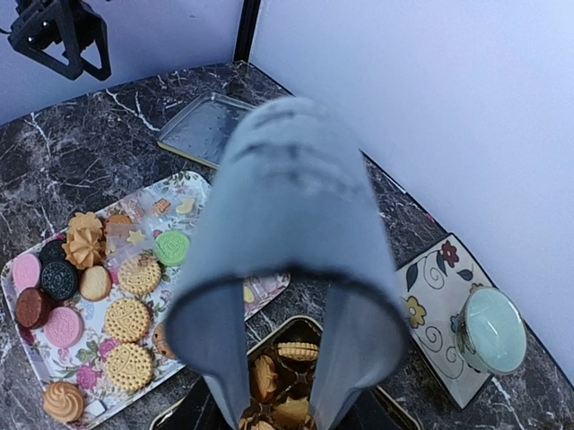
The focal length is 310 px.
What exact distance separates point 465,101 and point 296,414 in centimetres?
47.4

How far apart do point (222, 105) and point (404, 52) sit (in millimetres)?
344

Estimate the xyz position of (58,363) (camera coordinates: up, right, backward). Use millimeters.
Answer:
(-148, -220, -228)

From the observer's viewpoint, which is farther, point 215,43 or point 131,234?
point 215,43

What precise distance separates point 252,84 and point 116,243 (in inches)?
18.41

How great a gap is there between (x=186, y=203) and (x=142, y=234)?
0.073 metres

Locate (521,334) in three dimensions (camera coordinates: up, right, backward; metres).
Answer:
(-0.157, 0.320, -0.296)

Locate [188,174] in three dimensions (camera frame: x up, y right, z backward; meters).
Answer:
(0.057, -0.124, -0.408)

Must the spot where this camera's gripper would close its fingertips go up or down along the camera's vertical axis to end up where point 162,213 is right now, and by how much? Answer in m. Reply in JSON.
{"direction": "up", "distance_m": 0.055}

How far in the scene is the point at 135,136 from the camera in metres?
0.452

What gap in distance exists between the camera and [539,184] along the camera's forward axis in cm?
34.3

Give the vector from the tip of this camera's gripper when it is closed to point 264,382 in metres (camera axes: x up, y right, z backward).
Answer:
(-0.094, -0.013, -0.148)

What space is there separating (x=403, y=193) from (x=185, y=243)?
376 millimetres

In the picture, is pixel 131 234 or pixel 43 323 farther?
pixel 131 234

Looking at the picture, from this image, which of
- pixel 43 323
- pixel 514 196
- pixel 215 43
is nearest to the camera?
pixel 43 323

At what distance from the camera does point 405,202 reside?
0.503 meters

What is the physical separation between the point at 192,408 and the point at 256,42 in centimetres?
80.0

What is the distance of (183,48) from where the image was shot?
2.046 feet

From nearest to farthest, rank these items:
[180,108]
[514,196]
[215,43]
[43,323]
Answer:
[43,323], [514,196], [180,108], [215,43]

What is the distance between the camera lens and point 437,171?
480 millimetres

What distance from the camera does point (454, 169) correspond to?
0.454 meters

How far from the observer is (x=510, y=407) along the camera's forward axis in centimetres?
29.5

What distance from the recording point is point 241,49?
716 millimetres

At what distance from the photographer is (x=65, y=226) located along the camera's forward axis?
326 mm

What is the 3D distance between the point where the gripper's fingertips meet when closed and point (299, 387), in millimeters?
176

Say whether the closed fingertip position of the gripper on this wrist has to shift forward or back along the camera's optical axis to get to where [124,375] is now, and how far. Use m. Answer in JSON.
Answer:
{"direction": "forward", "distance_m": 0.142}

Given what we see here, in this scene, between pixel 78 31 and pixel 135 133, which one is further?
pixel 135 133
